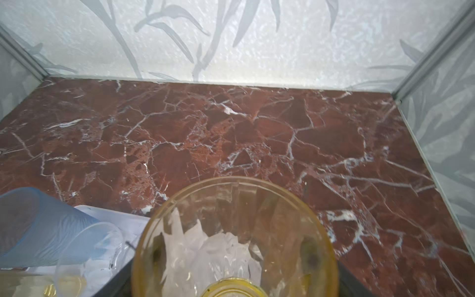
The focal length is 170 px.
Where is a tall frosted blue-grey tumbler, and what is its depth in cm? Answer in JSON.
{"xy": [40, 223], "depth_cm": 19.7}
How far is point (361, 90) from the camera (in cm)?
46.7
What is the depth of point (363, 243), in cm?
28.3
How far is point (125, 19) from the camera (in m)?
0.45
